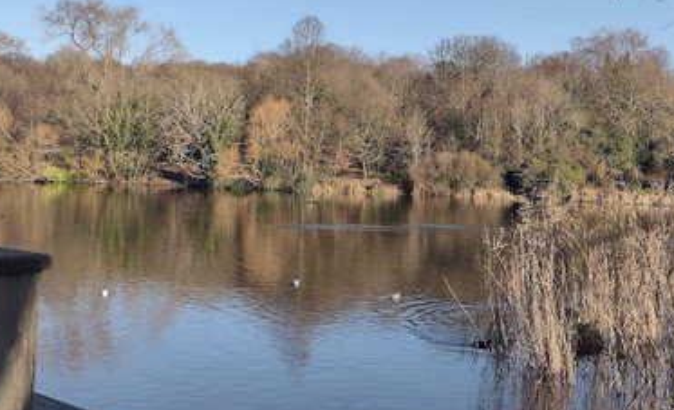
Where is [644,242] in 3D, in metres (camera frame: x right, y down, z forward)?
(3.90, 0.48, 11.66)

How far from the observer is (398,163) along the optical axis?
195 feet

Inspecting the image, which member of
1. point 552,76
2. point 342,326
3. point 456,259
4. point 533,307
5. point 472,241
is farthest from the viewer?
point 552,76

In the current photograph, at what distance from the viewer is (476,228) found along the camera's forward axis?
33928 mm

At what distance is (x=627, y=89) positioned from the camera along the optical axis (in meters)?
55.6

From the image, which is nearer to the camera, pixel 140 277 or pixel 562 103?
pixel 140 277

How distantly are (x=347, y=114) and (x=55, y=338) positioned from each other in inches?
1805

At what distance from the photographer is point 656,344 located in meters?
11.1

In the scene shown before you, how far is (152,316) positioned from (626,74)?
4640 centimetres

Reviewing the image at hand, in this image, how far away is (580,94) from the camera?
5816cm

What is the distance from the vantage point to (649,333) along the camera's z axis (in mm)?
11297

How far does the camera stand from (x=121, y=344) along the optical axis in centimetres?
1296

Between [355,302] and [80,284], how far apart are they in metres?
5.36

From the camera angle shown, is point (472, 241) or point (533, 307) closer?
point (533, 307)

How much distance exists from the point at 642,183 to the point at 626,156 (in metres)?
1.90

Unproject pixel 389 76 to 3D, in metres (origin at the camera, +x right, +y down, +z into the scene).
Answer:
(3.73, -9.08, 65.86)

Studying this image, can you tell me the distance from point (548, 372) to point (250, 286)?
8859mm

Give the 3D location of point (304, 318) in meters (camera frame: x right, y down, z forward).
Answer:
(-0.54, 1.91, 15.54)

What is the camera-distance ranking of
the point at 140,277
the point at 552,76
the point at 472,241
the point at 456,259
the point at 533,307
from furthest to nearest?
the point at 552,76 > the point at 472,241 > the point at 456,259 > the point at 140,277 > the point at 533,307

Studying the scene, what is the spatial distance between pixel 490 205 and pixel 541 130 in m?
6.92

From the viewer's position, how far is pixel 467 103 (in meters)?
58.7

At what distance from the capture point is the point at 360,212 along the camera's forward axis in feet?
140

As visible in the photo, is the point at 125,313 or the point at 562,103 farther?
the point at 562,103
